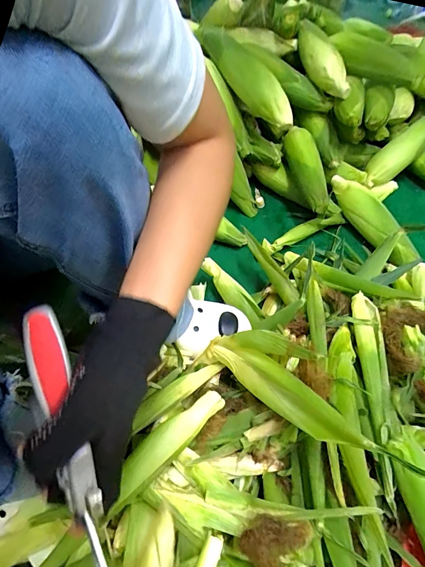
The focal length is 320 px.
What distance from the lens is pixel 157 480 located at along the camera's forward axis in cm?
35.1

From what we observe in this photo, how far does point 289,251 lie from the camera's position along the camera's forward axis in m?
0.628

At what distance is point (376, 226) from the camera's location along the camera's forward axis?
0.617 metres

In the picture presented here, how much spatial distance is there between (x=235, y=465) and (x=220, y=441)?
34mm

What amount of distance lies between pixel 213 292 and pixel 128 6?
18.80 inches

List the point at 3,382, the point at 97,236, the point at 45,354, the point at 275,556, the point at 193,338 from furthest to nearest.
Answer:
the point at 193,338 → the point at 3,382 → the point at 275,556 → the point at 97,236 → the point at 45,354

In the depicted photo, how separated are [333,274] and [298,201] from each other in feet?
0.699

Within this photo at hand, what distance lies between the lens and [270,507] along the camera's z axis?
0.331 meters

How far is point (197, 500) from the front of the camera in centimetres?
35.0

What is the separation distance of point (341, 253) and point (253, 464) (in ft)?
1.401

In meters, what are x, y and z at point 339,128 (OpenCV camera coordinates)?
(0.263, -0.320, 0.670)

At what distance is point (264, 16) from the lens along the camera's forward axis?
0.700 m

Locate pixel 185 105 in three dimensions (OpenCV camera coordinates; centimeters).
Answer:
(-2.1, -13.3, 24.3)

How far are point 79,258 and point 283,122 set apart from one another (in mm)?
538

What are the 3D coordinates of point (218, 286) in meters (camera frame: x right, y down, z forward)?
(0.011, 0.006, 0.582)

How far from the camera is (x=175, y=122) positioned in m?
0.249

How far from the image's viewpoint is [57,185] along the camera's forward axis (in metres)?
0.209

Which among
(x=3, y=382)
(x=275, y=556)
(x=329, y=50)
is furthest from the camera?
(x=329, y=50)

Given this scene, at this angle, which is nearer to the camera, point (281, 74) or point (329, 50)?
point (329, 50)

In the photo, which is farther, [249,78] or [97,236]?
[249,78]

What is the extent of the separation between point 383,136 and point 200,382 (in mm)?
630

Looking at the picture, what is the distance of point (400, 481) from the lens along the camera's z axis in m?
0.321

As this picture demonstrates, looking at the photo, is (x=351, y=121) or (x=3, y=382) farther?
(x=351, y=121)
